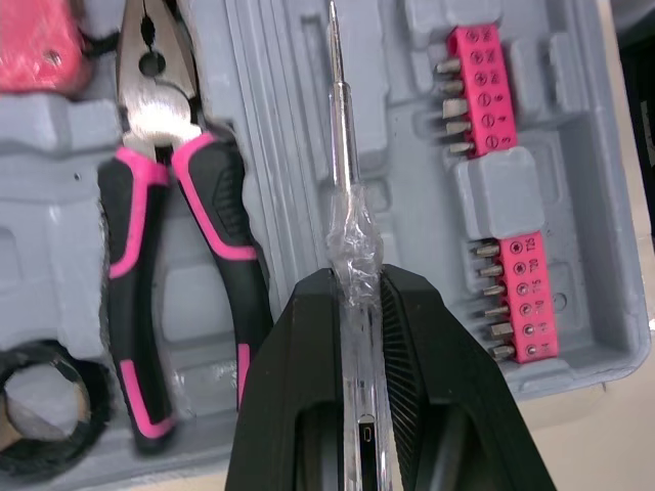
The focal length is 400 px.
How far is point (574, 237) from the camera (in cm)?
15.5
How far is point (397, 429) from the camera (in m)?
0.074
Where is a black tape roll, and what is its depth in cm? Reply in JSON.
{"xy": [26, 457], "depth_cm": 13.7}
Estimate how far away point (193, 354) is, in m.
0.146
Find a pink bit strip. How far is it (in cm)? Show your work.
Location: (148, 173)
Edges: (137, 262), (142, 156)
Span in the image = sqrt((142 - 137)^2 + (262 - 156)^2) = 106 px
True span ≈ 3.6 cm
Depth = focal length * true span / span in the image = 400 * 3.6 / 106 = 13.6 cm
